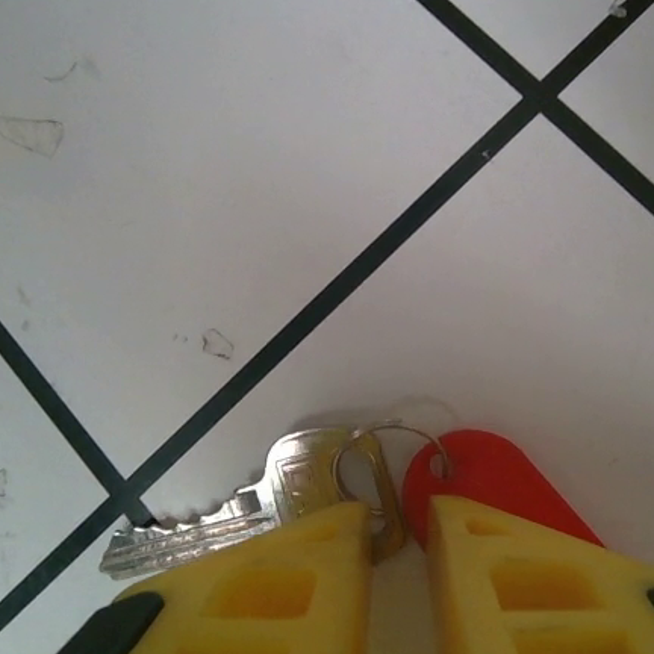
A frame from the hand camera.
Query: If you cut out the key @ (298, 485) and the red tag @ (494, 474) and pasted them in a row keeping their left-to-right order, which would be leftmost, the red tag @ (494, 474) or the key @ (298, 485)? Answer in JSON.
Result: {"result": "the key"}
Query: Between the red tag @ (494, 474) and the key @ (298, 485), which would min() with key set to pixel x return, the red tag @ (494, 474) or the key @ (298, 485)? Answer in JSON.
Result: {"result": "the key"}
